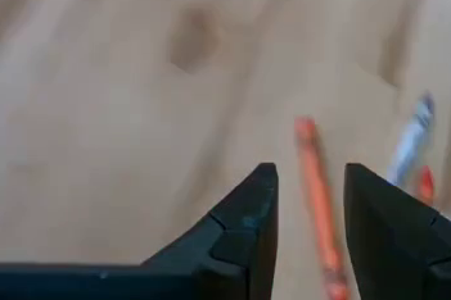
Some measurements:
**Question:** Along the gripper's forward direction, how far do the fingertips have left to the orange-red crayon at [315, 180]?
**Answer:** Approximately 76 millimetres.

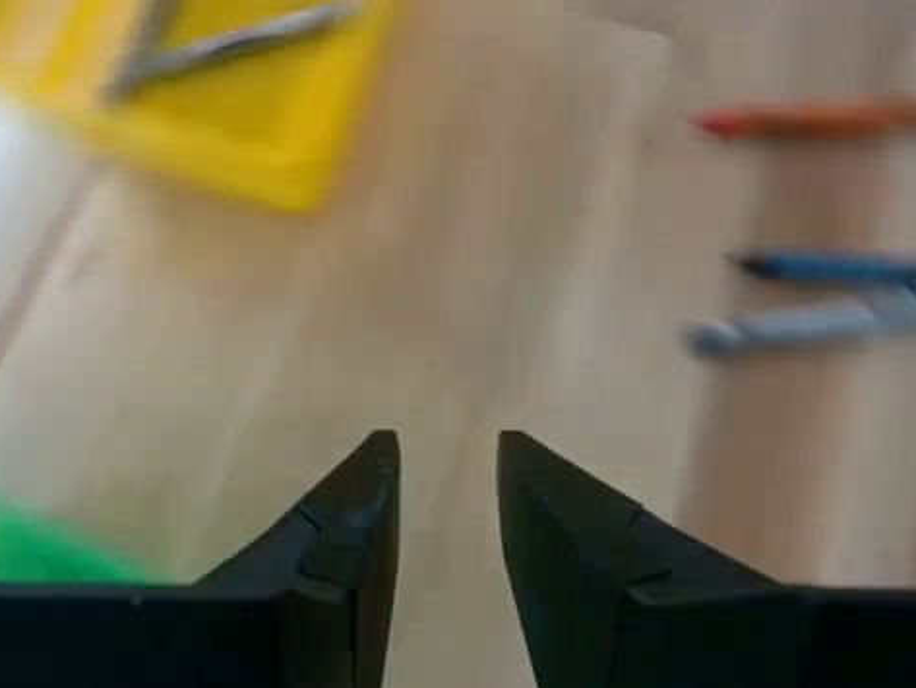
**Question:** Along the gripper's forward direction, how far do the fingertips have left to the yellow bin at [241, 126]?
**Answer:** Approximately 142 millimetres.

